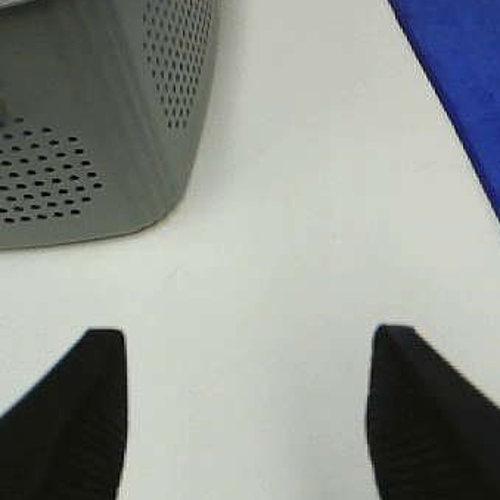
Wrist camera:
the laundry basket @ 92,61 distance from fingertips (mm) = 267
